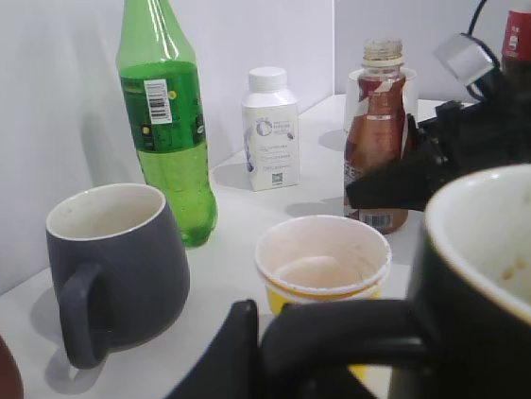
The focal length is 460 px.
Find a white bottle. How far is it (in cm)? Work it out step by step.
Position in the image: (270, 113)
Endpoints: (268, 67), (274, 187)
Span in pixels = √((274 − 268)² + (187 − 67)²) = 120 px
Actual span ≈ 12.4 cm
Depth = focal length × actual span ÷ span in pixels = 460 × 12.4 ÷ 120 = 47.5 cm
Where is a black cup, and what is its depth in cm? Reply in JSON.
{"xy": [470, 345], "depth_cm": 7.0}
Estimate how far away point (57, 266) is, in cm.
28.9
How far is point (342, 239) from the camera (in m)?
0.28
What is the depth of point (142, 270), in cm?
28.9
